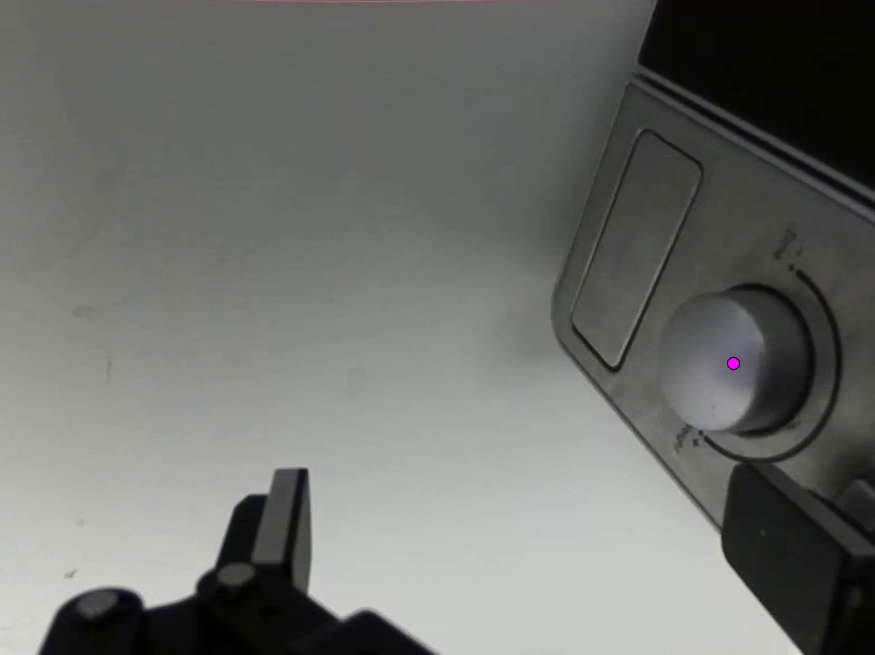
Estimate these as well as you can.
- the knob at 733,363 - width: 3.1 cm
